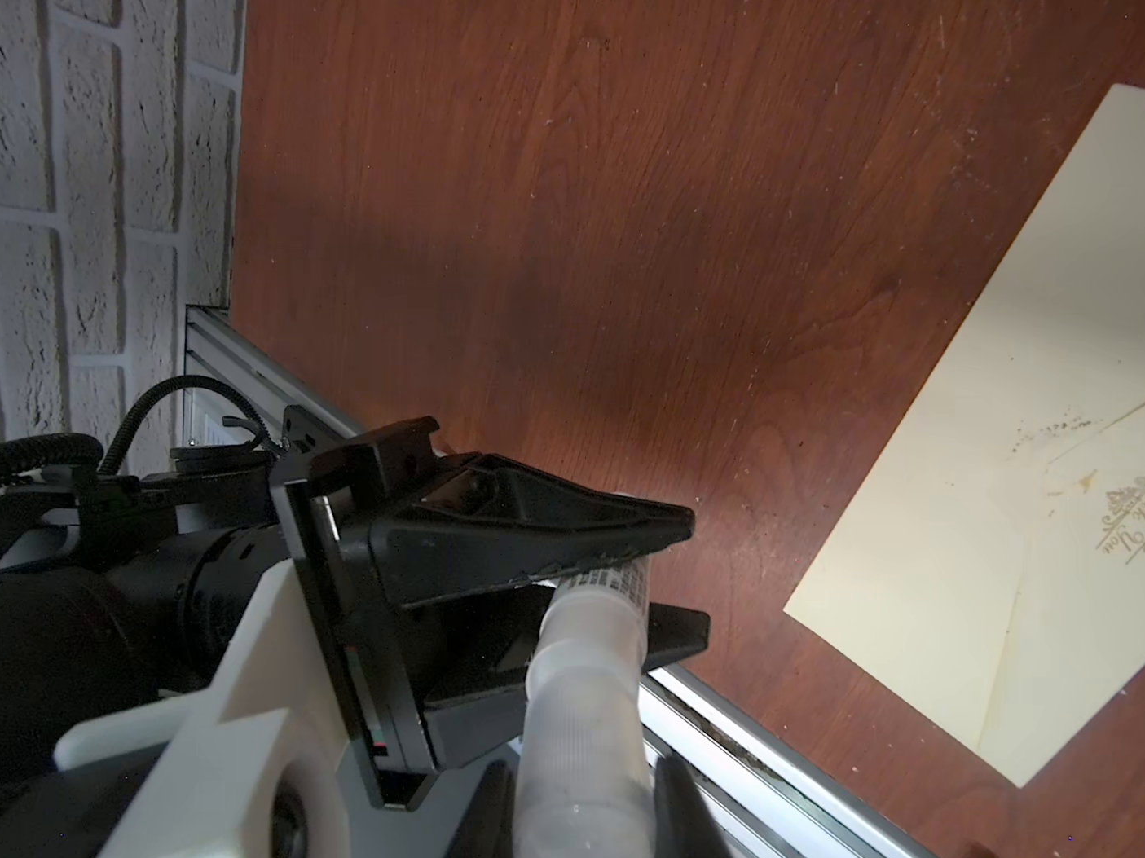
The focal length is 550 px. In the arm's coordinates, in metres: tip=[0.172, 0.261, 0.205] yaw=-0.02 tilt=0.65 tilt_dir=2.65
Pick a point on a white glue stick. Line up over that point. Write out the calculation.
White glue stick: at (609, 593)
Going straight down, the gripper lands at: (577, 790)
Error right in the image ≈ -0.016 m (as if seen from straight overhead; perspective puts the point's pixel right of the landing spot)
Error up in the image ≈ 0.018 m
Image right, in the arm's axes = (cos(yaw), sin(yaw)) = (cos(-0.02), sin(-0.02)) = (1.000, -0.020)
Image up, in the arm's axes = (-sin(yaw), cos(yaw)) = (0.020, 1.000)
Move = error right × image right + error up × image up = -0.016 × (1.000, -0.020) + 0.018 × (0.020, 1.000) = (-0.016, 0.018) m
Goal = tip + move = (0.172, 0.261) + (-0.016, 0.018) = (0.156, 0.279) m
Length of the move = √((-0.016)² + 0.018²) = 0.024 m
Lined up before moving (within 0.02 m)? 0.024 ≥ 0.02, so no
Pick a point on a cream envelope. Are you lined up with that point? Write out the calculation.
Cream envelope: at (1103, 406)
Going straight down, the gripper lands at: (577, 790)
Error right in the image ≈ 0.095 m
Error up in the image ≈ 0.054 m
Image right, in the arm's axes = (cos(yaw), sin(yaw)) = (cos(-0.02), sin(-0.02)) = (1.000, -0.020)
Image up, in the arm's axes = (-sin(yaw), cos(yaw)) = (0.020, 1.000)
Move = error right × image right + error up × image up = 0.095 × (1.000, -0.020) + 0.054 × (0.020, 1.000) = (0.096, 0.052) m
Goal = tip + move = (0.172, 0.261) + (0.096, 0.052) = (0.268, 0.313) m
Length of the move = √(0.096² + 0.052²) = 0.109 m
Lined up (within 0.02 m)? 0.109 ≥ 0.02, so no
